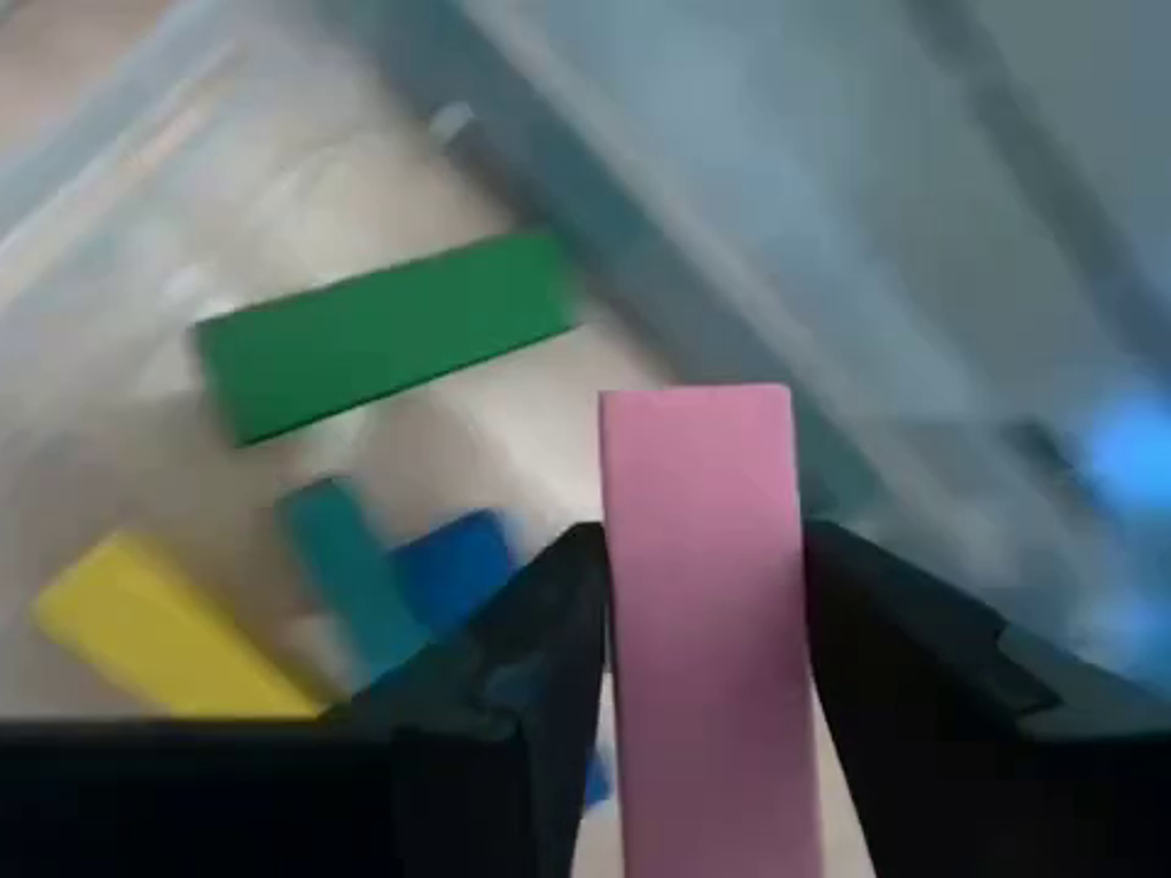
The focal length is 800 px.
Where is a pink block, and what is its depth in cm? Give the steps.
Pixel: (718, 801)
Endpoints: (613, 641), (803, 629)
Span in pixels = sqrt((803 - 613)^2 + (641 - 629)^2) = 190 px
Actual span: about 2.3 cm
Distance from the camera = focal length * actual span / span in pixels = 800 * 2.3 / 190 = 9.7 cm
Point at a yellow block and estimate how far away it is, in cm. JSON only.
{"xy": [123, 608], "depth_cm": 12.8}
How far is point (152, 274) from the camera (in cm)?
15.5
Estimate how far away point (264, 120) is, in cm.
16.3
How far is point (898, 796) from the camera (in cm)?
7.7
